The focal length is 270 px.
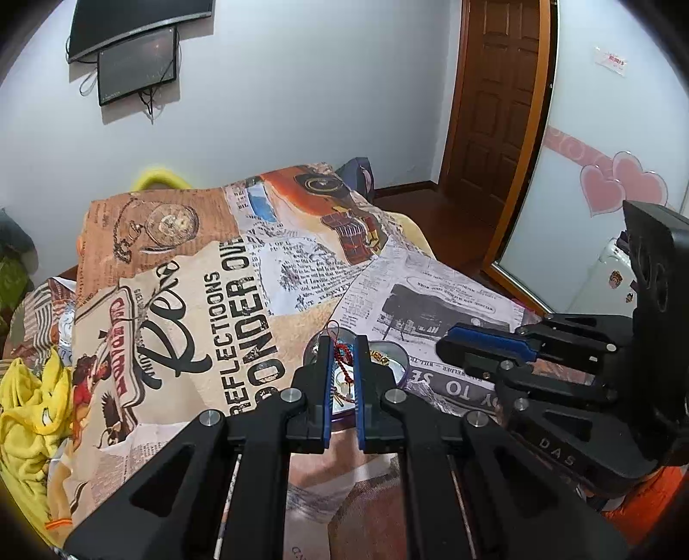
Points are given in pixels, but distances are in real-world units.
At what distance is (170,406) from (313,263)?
28.2 cm

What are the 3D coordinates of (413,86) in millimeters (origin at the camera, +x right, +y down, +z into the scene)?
(482, -1362, 1484)

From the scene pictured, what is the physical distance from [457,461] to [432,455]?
17 mm

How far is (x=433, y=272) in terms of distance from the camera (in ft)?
1.282

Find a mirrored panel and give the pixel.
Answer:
(603, 172)

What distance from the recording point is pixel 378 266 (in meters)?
0.411

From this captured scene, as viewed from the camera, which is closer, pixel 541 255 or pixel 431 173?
pixel 541 255

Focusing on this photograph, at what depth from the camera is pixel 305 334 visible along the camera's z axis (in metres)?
0.297

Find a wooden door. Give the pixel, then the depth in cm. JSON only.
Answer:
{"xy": [495, 108], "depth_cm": 134.8}

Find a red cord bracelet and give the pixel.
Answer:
(342, 351)

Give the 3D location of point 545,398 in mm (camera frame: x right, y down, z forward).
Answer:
(91, 55, 85)

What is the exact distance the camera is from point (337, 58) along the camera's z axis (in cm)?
112.1

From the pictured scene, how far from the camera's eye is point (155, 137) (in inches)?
35.10

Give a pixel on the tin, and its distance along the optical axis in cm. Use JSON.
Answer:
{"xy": [398, 351], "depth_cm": 24.2}

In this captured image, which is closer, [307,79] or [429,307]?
[429,307]

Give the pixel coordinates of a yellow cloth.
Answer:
(30,409)

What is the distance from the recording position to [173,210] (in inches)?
19.85

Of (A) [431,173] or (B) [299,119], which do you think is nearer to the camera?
(B) [299,119]

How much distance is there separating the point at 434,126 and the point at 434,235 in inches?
38.49

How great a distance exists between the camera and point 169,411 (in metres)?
0.188

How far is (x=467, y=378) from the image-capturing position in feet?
0.780

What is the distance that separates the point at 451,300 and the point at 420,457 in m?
0.309
